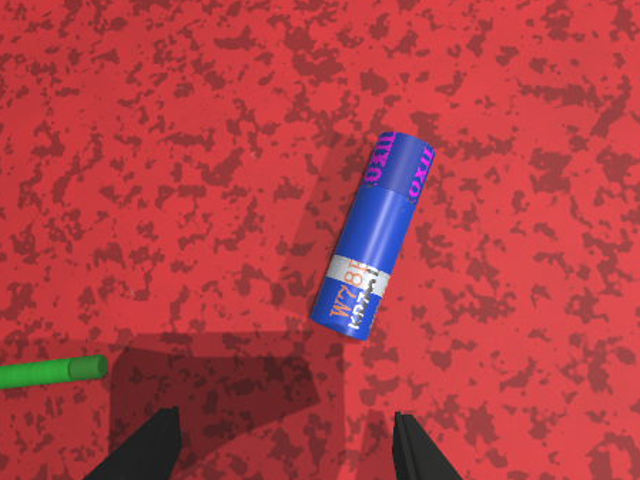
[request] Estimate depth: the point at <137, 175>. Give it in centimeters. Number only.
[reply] 19.0
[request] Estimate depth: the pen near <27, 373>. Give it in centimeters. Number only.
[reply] 17.3
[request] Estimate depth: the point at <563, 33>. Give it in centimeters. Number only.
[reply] 17.6
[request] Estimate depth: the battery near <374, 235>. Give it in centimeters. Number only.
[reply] 15.2
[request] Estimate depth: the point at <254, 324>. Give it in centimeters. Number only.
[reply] 17.4
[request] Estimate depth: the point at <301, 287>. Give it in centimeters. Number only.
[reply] 17.4
